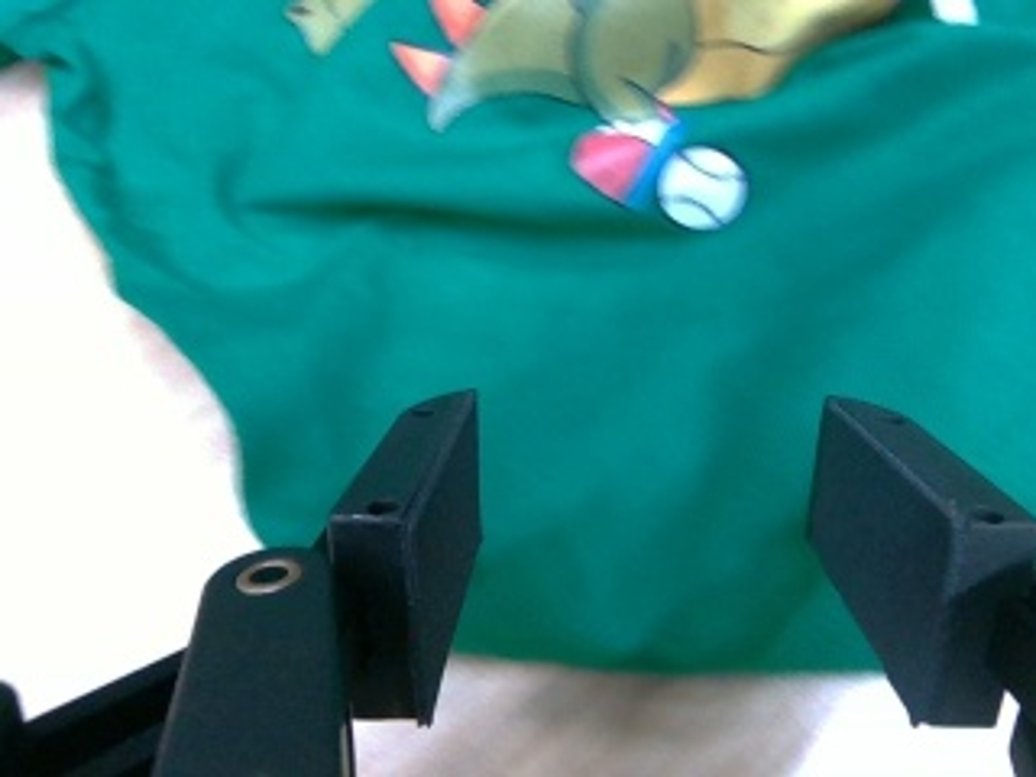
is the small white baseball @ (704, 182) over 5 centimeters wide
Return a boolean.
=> false
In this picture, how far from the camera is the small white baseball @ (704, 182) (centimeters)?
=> 15.4 centimeters
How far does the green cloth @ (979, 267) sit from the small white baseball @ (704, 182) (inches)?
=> 2.3 inches
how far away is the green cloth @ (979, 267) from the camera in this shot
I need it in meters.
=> 0.128 meters
